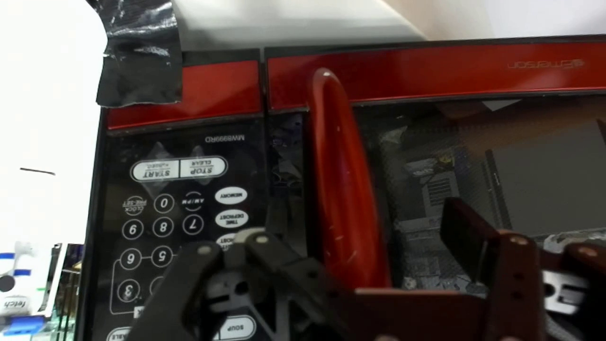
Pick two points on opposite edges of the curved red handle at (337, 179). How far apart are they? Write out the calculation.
Physical size: about 2.6 cm
Opposite edges: (316, 183), (369, 175)
Size in pixels = sqrt((369 - 316)^2 + (183 - 175)^2) = 54 px
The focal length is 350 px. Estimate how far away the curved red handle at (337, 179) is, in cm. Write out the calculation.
Distance from the camera = focal length * physical size / size in pixels = 350 * 2.6 / 54 = 16.9 cm
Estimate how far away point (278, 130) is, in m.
0.209
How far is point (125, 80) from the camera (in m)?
0.210
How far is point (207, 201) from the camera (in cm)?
19.4
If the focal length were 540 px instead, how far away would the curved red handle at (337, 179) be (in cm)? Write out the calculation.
Distance from the camera = focal length * physical size / size in pixels = 540 * 2.6 / 54 = 26.0 cm
